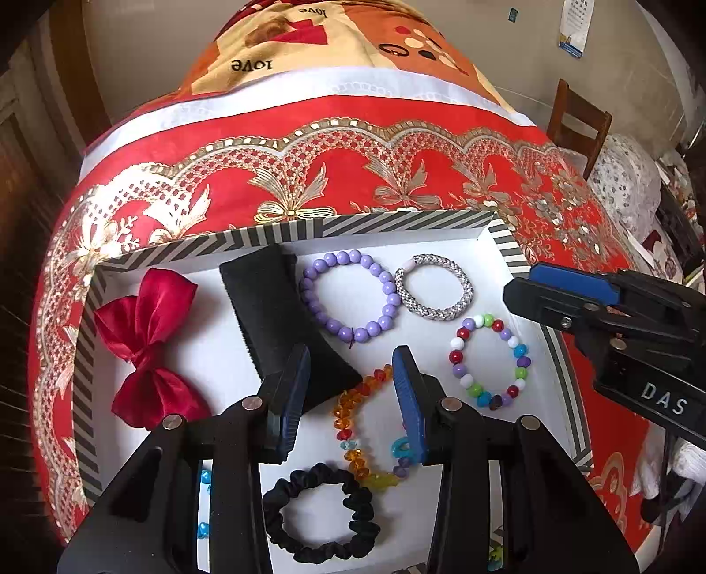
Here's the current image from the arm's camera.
Between the surface at (x=443, y=237) and the surface at (x=581, y=275), which is at greater depth?
(1) the surface at (x=443, y=237)
(2) the surface at (x=581, y=275)
Answer: 1
Work out how far the surface at (x=285, y=88) is from the camera's viewpoint.
(1) 16.2 in
(2) 9.3 in
Answer: 2
depth from camera for the surface at (x=299, y=354)
(1) 4.3 in
(2) 6.7 in
Answer: 1
Between the surface at (x=285, y=88) and the surface at (x=581, y=275), what's the distance?
(1) 24.1 in
(2) 12.6 in
Answer: 2
